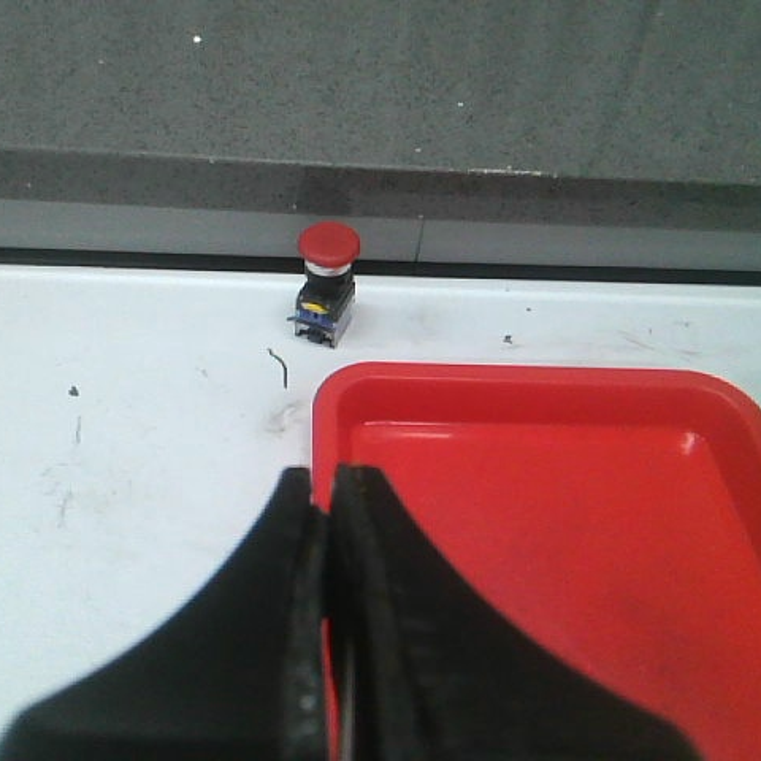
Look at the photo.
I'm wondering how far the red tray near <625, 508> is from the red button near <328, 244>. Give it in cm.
22.7 cm
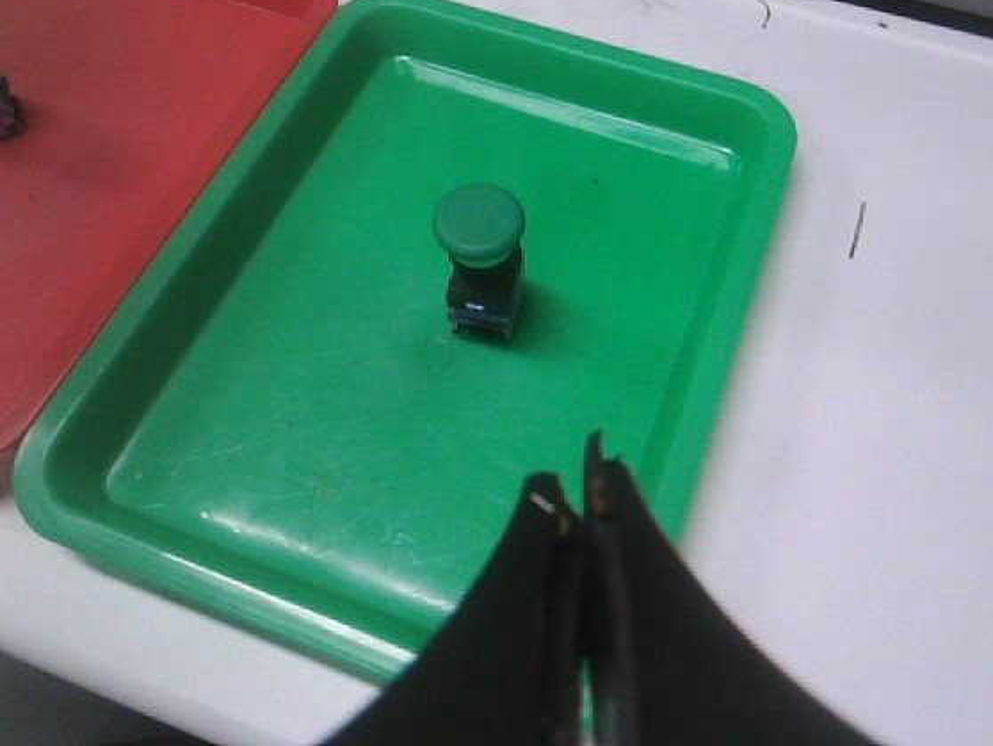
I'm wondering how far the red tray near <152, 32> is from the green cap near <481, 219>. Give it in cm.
28.1 cm
